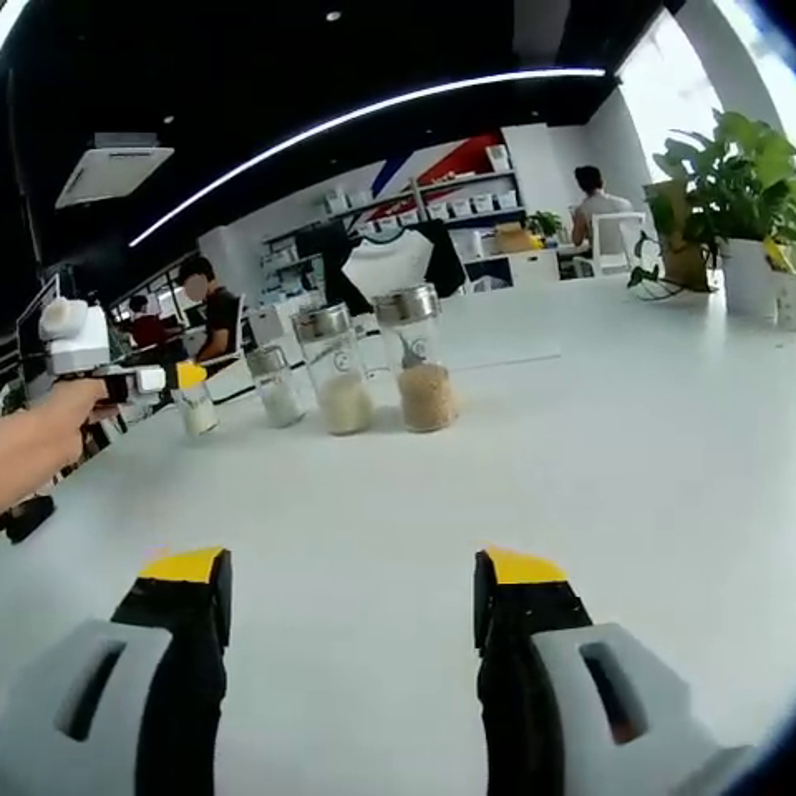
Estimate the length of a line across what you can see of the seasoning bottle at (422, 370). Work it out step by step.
Real span ≈ 12.5 cm
Endpoints: (402, 290), (437, 429)
Span in pixels = √((437 - 402)² + (429 - 290)²) = 143 px
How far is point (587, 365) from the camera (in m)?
0.332
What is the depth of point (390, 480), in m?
0.260
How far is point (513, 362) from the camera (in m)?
0.404
